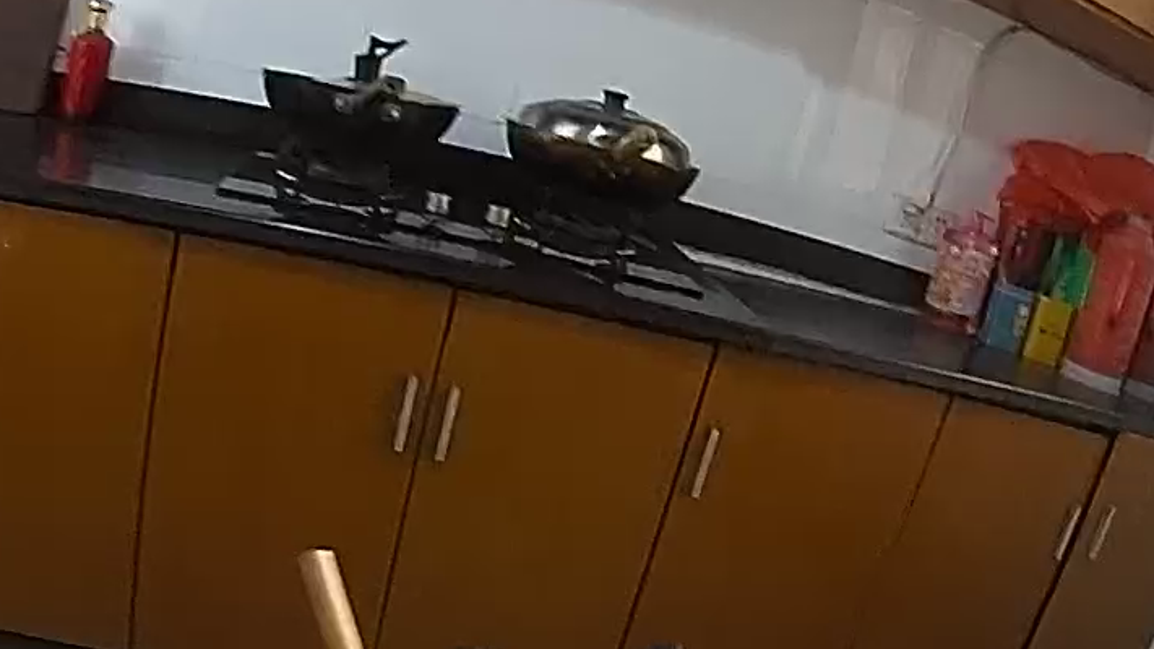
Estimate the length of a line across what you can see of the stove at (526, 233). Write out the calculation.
Physical size ≈ 76.3 cm
Opposite edges: (229, 174), (699, 268)
Size in the image = √((699 - 229)² + (268 - 174)²) = 479 px
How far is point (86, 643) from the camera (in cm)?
134.8
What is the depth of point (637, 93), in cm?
174.6
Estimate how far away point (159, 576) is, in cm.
132.7
